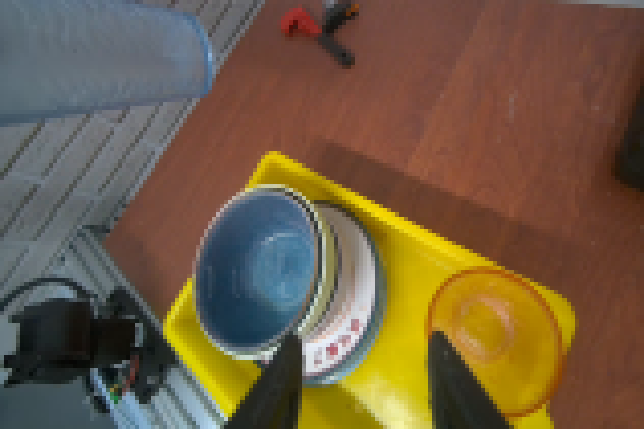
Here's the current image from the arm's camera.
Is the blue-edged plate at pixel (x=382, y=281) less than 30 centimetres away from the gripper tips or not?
yep

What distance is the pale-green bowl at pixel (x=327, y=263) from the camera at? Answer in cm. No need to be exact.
25

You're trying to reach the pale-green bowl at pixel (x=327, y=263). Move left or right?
left

